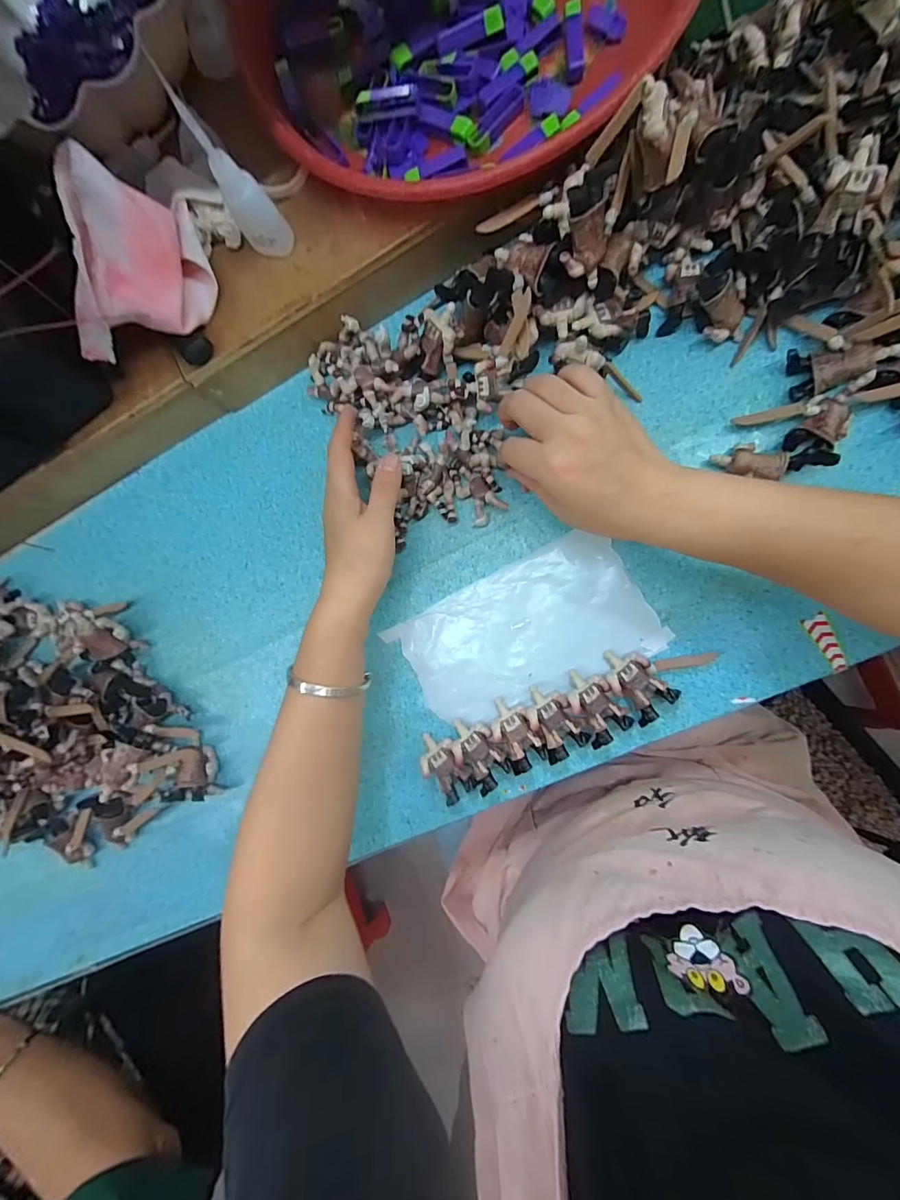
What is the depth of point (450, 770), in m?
0.353
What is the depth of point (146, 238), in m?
0.276
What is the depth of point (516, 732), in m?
0.341
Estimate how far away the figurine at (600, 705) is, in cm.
34.3
